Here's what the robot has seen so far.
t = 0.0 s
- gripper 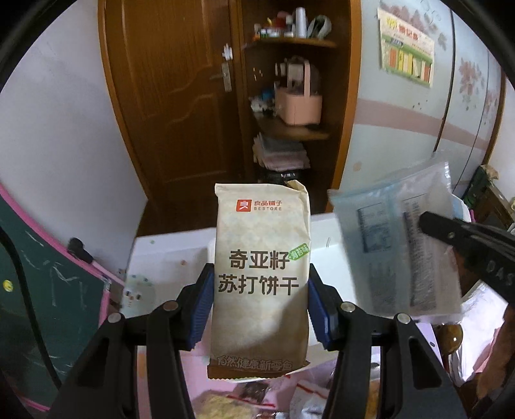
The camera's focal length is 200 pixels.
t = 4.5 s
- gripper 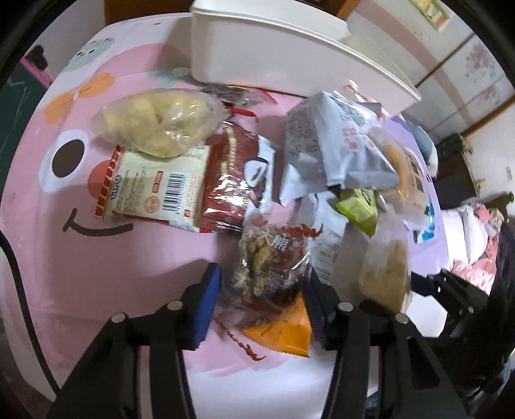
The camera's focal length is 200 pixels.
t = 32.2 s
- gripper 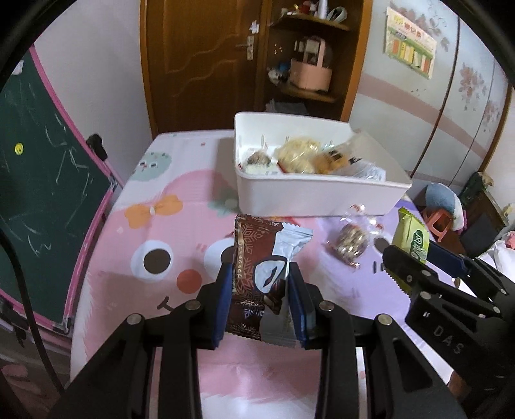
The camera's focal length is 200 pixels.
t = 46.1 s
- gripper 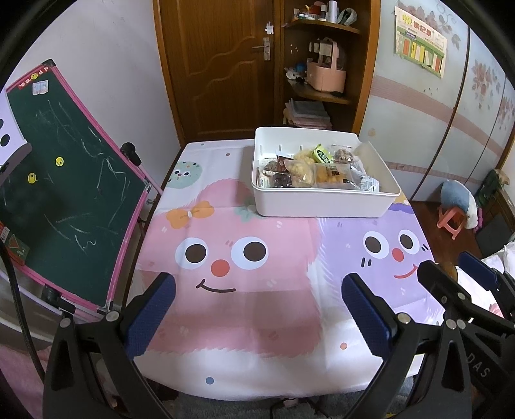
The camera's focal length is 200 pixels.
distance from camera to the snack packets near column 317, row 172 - 42 centimetres
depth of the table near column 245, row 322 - 28 centimetres
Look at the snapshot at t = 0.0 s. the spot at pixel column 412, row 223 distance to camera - 12 centimetres
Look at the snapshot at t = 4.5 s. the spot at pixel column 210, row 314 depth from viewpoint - 9 centimetres
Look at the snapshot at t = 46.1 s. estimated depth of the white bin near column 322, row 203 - 35 centimetres
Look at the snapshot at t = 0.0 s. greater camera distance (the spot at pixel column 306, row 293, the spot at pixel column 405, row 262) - the spot at pixel column 405, row 262
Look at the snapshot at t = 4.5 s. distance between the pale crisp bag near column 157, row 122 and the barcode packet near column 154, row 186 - 4 centimetres
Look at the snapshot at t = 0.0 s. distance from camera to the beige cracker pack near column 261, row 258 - 11 centimetres
